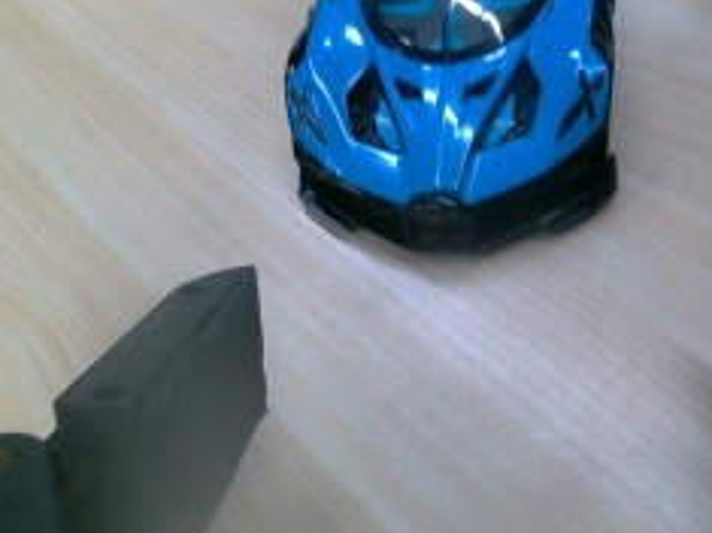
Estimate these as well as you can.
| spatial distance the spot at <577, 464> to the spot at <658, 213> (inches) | 2.1 |
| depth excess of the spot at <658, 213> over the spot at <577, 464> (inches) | 0.8 |
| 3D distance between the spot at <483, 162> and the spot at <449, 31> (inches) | 1.2 |
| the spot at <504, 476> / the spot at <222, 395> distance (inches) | 2.0 |
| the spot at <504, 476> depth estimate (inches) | 4.2 |
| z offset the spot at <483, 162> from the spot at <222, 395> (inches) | 1.4 |
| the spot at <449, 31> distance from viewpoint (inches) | 5.2 |
